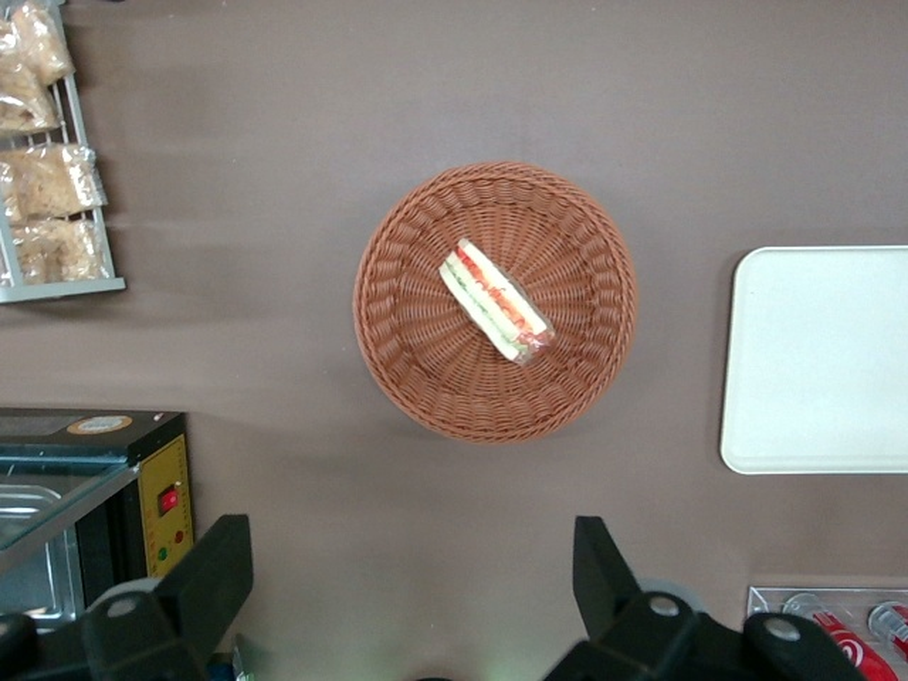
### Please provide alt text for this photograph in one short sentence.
A wrapped sandwich rests in a round woven basket on a grey surface, viewed from above between black gripper fingers.

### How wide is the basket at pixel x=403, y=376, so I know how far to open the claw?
Around 0.290 m

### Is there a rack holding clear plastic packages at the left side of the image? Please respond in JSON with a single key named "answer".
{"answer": "yes"}

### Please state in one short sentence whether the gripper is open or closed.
The gripper is open.

